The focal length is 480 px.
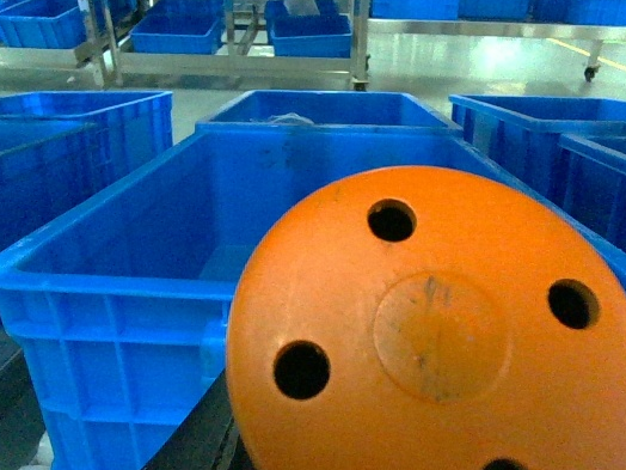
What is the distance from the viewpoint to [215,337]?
0.207 metres

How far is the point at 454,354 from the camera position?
6.7 centimetres

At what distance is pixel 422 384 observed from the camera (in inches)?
2.71

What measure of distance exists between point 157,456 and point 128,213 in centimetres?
30.9

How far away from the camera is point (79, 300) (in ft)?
0.706

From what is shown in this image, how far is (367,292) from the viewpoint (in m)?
0.072

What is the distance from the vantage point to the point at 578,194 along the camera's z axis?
57.4 cm

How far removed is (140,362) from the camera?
8.98 inches

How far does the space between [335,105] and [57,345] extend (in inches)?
34.66

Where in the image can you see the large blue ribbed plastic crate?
(175, 268)

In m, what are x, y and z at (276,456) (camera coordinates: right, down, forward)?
(-0.005, 0.033, 0.071)

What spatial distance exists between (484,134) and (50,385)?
0.778 metres

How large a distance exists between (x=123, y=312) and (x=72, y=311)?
0.94 inches

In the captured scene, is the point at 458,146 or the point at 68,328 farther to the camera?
the point at 458,146

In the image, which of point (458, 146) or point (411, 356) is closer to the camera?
point (411, 356)

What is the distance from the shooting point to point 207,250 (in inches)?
23.49

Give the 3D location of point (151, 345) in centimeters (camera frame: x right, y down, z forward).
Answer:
(-7.5, 5.1, 22.4)
